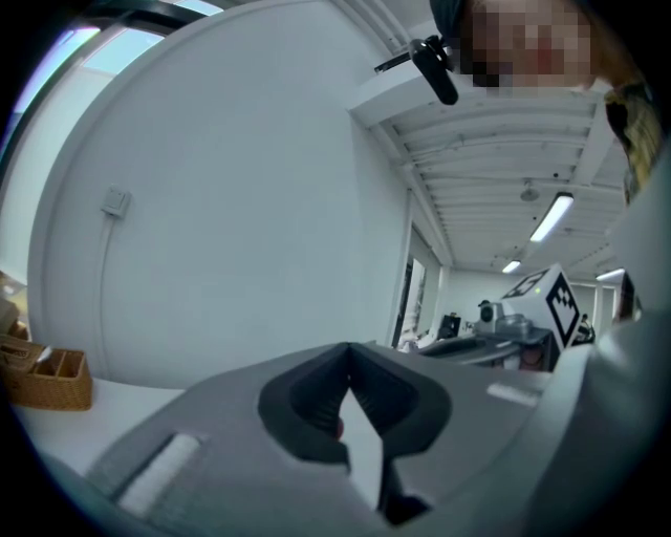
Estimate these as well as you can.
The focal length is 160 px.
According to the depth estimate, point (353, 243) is 41.8 in from the camera.
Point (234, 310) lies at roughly 21.5 in from the camera.
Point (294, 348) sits 29.8 in from the camera.
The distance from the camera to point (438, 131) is 42.1 in.
